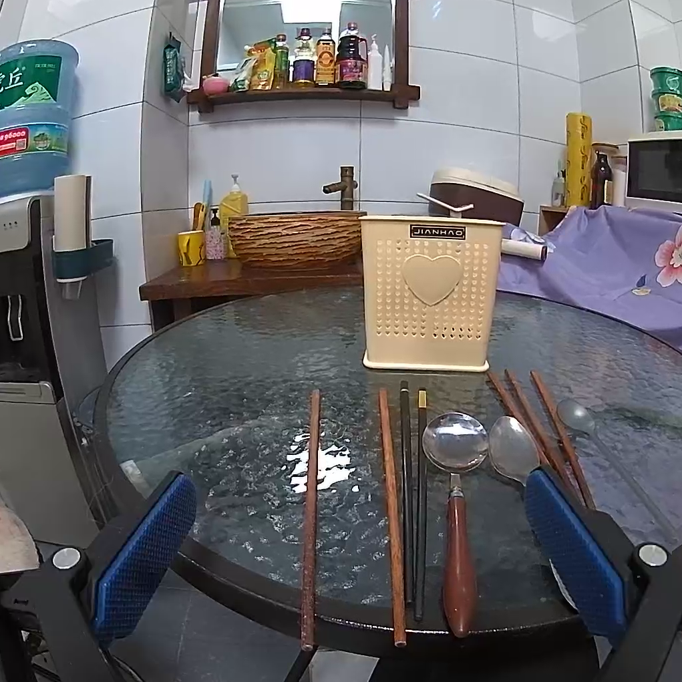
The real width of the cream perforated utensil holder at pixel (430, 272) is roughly 5 in.
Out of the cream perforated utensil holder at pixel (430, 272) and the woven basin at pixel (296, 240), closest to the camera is the cream perforated utensil holder.
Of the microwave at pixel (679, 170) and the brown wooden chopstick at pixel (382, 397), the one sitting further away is the microwave.
